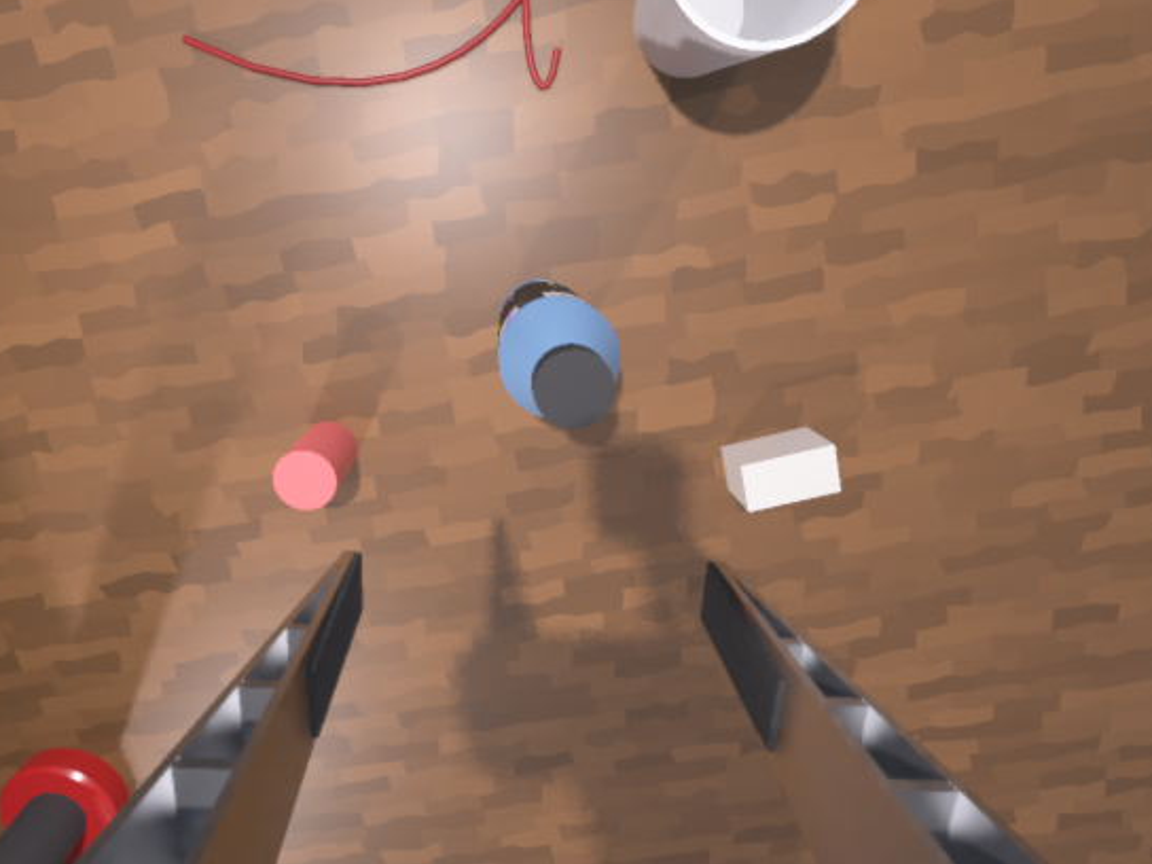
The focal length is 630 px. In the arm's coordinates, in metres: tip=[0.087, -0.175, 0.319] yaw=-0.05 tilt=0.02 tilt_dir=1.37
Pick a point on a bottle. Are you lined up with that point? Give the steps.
Bottle: pixel (566, 369)
Going straight down, the gripper lands at: (508, 353)
Offset right in the picture: about 0.017 m
Offset up in the picture: about 0.029 m (measured parallel to the ground, though from here the point appears below the landing spot)
Picture right, in the arm's axes = (cos(yaw), sin(yaw)) = (cos(-0.05), sin(-0.05)) = (0.999, -0.050)
Picture up, in the arm's axes = (-sin(yaw), cos(yaw)) = (0.050, 0.999)
Move = offset right * picture right + offset up * picture up = 0.017 * (0.999, -0.050) + 0.029 * (0.050, 0.999) = (0.018, 0.028) m
New position = tip + move = (0.087, -0.175) + (0.018, 0.028) = (0.105, -0.147) m
Length of the move = sqrt(0.018^2 + 0.028^2) = 0.033 m
Lined up (within 0.02 m)? 0.033 >= 0.02, so no
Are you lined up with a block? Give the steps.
Block: pixel (780, 469)
Going straight down, the gripper lands at: (508, 353)
Offset right in the picture: about 0.166 m
Offset up in the picture: about -0.060 m
Picture right, in the arm's axes = (cos(yaw), sin(yaw)) = (cos(-0.05), sin(-0.05)) = (0.999, -0.050)
Picture up, in the arm's axes = (-sin(yaw), cos(yaw)) = (0.050, 0.999)
Move = offset right * picture right + offset up * picture up = 0.166 * (0.999, -0.050) + (-0.060) * (0.050, 0.999) = (0.163, -0.068) m
New position = tip + move = (0.087, -0.175) + (0.163, -0.068) = (0.250, -0.243) m
Length of the move = sqrt(0.163^2 + (-0.068)^2) = 0.177 m
Lined up (within 0.02 m)? 0.177 >= 0.02, so no
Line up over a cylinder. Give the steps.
Cylinder: pixel (314, 466)
Going straight down, the gripper lands at: (508, 353)
Offset right in the picture: about -0.111 m
Offset up in the picture: about -0.058 m
Picture right, in the arm's axes = (cos(yaw), sin(yaw)) = (cos(-0.05), sin(-0.05)) = (0.999, -0.050)
Picture up, in the arm's axes = (-sin(yaw), cos(yaw)) = (0.050, 0.999)
Move = offset right * picture right + offset up * picture up = -0.111 * (0.999, -0.050) + (-0.058) * (0.050, 0.999) = (-0.114, -0.052) m
New position = tip + move = (0.087, -0.175) + (-0.114, -0.052) = (-0.027, -0.227) m
Length of the move = sqrt((-0.114)^2 + (-0.052)^2) = 0.125 m
Lined up already (within 0.02 m)? 0.125 >= 0.02, so no
